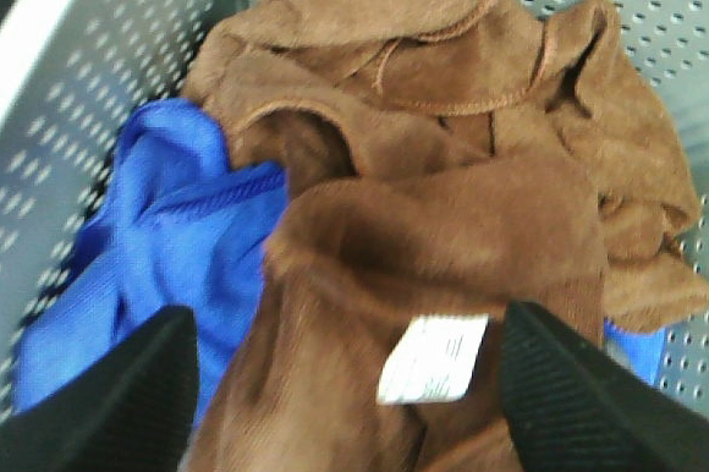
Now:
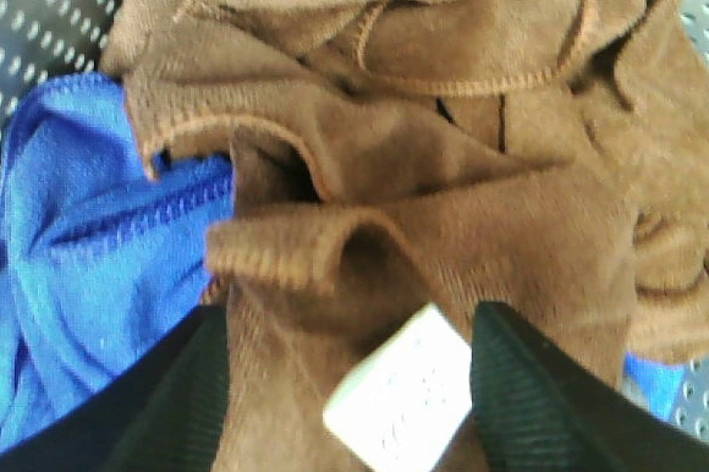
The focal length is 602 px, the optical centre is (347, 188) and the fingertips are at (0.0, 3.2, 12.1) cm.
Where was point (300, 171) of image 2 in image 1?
[336, 164]
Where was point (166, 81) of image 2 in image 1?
[247, 84]
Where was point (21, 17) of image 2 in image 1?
[120, 63]
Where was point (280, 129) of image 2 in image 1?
[329, 109]
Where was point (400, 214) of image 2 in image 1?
[416, 186]
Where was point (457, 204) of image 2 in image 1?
[460, 178]
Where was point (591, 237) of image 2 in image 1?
[562, 202]
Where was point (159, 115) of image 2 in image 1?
[245, 103]
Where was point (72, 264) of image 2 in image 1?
[171, 227]
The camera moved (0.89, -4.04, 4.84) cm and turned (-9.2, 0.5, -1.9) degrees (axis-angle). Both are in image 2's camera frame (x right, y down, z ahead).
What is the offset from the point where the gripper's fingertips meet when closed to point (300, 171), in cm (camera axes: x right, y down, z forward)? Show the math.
In image 1: (336, 164)
Lens distortion: small
Corrected for the turn = (336, 164) rotated by (9.2, -0.5, 1.9) degrees = (333, 65)
Shift in y = 65 − 171 = -106 px
Pixels from centre = 65 − 188 = -123 px
Depth = (focal length × move down − pixels from centre × move ahead) ÷ shift = (602 × (-4.04) − (-123) × 4.84) ÷ (-106) = (-2432.08 − (-595.32)) ÷ (-106) = -1836.76 ÷ (-106) = 17.3 cm
Right of the camera = (x − centre x) × depth ÷ focal length = (300 − 347) × 17.3 ÷ 602 = -1.4 cm
Down from the camera = (y − centre y) × depth ÷ focal length = (171 − 188) × 17.3 ÷ 602 = -0.5 cm
Offset = (right, down, depth) − fingertips = (-1.4, -0.5, 17.3) − (0.0, 3.2, 12.1) = (-1.4, -3.7, 5.2) cm
Between the fingers? no
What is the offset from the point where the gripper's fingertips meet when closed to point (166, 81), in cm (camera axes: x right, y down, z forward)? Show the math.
In image 1: (247, 84)
Lens distortion: small
Corrected for the turn = (247, 84) rotated by (9.2, -0.5, 1.9) degrees = (243, -23)
Shift in y = -23 − 81 = -104 px
Pixels from centre = -23 − 188 = -211 px
Depth = (focal length × move down − pixels from centre × move ahead) ÷ shift = (602 × (-4.04) − (-211) × 4.84) ÷ (-104) = (-2432.08 − (-1021.24)) ÷ (-104) = -1410.84 ÷ (-104) = 13.6 cm
Right of the camera = (x − centre x) × depth ÷ focal length = (166 − 347) × 13.6 ÷ 602 = -4.1 cm
Down from the camera = (y − centre y) × depth ÷ focal length = (81 − 188) × 13.6 ÷ 602 = -2.4 cm
Offset = (right, down, depth) − fingertips = (-4.1, -2.4, 13.6) − (0.0, 3.2, 12.1) = (-4.1, -5.6, 1.5) cm
Between the fingers? no
